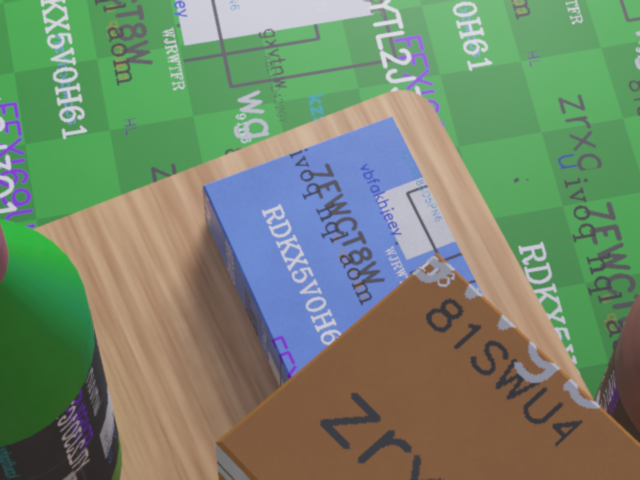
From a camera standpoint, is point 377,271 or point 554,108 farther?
point 554,108

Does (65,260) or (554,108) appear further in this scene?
(554,108)

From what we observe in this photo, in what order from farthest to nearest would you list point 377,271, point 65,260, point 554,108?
point 554,108, point 377,271, point 65,260

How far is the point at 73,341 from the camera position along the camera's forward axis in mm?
529

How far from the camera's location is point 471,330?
0.338 metres

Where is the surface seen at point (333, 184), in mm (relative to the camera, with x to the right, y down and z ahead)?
(5, -19, 661)

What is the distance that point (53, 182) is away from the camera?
691mm

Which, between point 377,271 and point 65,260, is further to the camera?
point 377,271

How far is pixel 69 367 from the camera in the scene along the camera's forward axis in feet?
1.734

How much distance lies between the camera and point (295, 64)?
2.343 ft

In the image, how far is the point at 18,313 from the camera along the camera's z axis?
0.510 meters

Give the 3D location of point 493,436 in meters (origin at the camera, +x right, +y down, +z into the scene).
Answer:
(0.030, 0.034, 0.329)

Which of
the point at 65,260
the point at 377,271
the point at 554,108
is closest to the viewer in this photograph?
the point at 65,260

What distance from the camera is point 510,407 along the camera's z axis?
0.332 meters

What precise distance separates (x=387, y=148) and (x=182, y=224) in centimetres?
7.9

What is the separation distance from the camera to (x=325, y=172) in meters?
0.663

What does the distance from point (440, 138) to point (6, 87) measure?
162mm

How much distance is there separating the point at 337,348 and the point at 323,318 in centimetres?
30.2

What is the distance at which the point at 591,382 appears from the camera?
2.163 ft

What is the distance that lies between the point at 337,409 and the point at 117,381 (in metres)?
0.334

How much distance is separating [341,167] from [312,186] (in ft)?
0.041

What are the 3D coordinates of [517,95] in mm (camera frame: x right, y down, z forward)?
(74, -54, 710)

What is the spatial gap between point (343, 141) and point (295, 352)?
82mm
